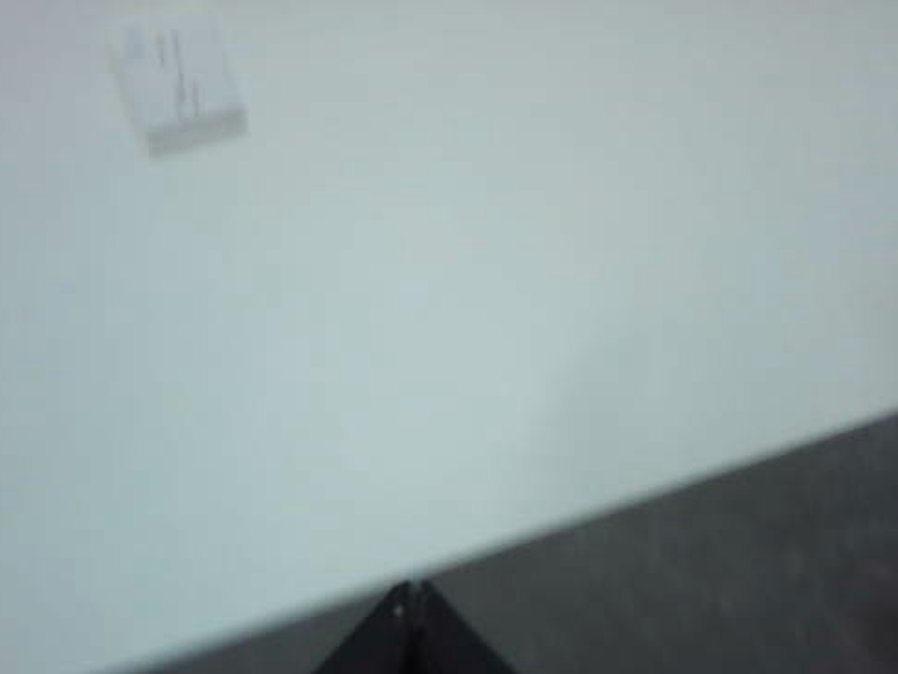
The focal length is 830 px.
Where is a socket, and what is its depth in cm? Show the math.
Position in the image: (179, 89)
Edges: (122, 97), (230, 65)
Apparent size = sqrt((230 - 122)^2 + (97 - 65)^2) = 113 px
True size: about 9.2 cm
Depth = focal length * true size / apparent size = 830 * 9.2 / 113 = 67.6 cm
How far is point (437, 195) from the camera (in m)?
0.780
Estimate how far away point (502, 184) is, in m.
0.791
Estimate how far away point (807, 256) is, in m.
0.879
